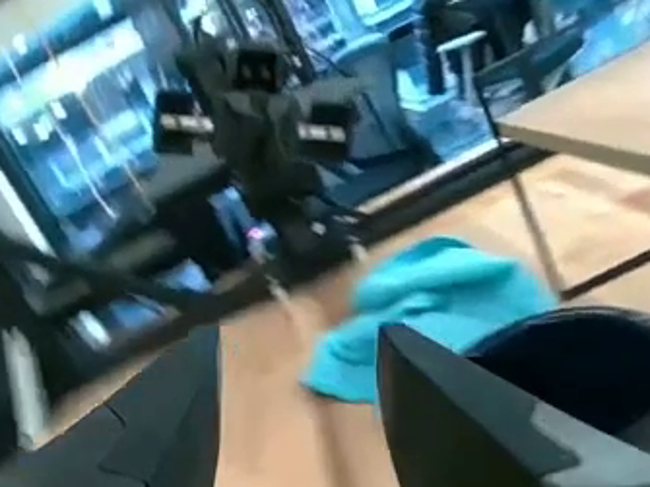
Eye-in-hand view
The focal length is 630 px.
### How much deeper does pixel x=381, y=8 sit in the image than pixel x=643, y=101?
around 318.6 cm

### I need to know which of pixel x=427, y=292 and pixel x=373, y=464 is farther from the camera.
pixel x=427, y=292

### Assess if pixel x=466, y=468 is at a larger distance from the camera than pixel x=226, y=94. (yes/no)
no

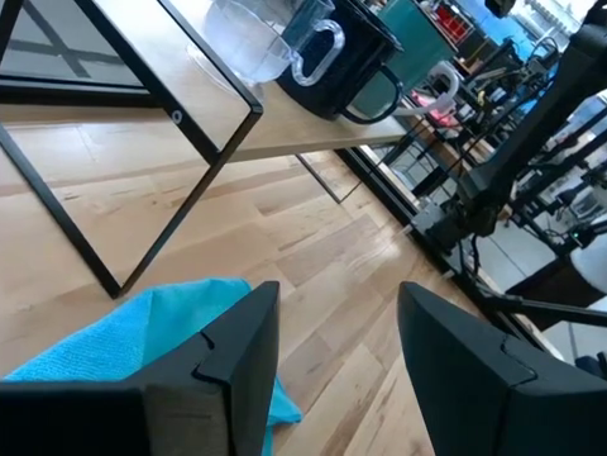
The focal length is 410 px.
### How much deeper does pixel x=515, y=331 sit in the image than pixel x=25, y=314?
around 46.9 cm

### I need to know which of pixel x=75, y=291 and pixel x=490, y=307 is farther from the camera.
pixel x=490, y=307

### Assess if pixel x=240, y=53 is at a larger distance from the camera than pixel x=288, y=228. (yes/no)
no

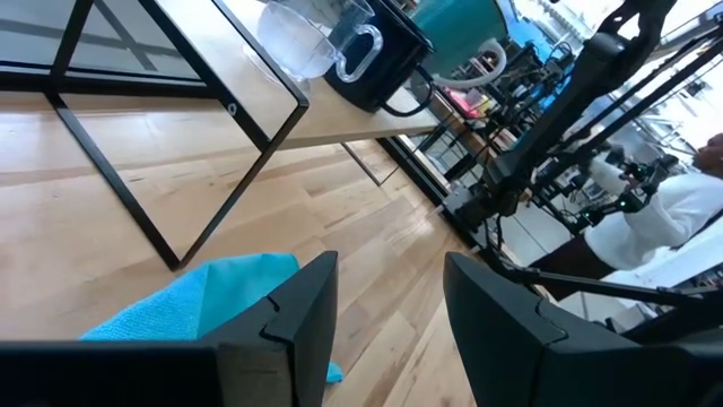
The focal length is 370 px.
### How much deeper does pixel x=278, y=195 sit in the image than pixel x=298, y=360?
around 38.5 cm

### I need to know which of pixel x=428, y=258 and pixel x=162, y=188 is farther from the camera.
pixel x=428, y=258

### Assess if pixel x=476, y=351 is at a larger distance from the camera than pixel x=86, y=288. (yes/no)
no

